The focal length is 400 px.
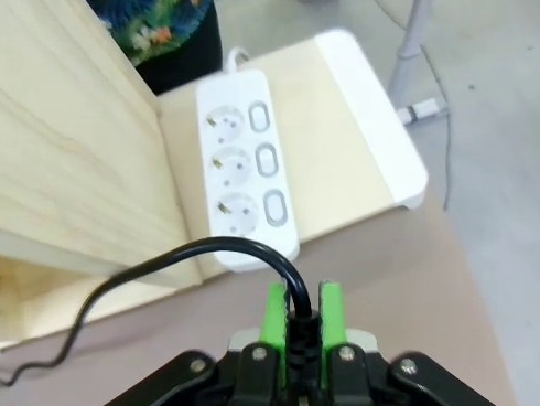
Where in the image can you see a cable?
[209, 244]

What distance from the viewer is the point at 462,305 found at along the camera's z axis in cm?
36.7

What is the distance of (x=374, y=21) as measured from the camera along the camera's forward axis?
1556 mm

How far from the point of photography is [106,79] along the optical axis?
276 mm

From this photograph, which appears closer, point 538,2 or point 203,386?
point 203,386

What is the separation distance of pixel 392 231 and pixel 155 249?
0.24m

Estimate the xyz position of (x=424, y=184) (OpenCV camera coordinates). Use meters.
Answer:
(0.143, -0.017, 0.351)

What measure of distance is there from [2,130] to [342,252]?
12.97 inches

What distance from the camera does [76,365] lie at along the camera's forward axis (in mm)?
397

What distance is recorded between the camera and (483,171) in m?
1.30

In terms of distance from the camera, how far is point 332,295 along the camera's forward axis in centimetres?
13.0

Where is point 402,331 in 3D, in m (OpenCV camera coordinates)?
(0.131, 0.128, 0.369)

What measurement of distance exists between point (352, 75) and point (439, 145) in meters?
1.10

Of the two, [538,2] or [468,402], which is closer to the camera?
[468,402]

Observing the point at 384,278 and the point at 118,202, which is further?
the point at 384,278

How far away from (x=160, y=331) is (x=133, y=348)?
3.7cm

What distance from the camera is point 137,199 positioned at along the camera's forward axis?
0.865 feet

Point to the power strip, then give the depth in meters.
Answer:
(246,168), 0.338 meters

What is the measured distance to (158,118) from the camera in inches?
16.09
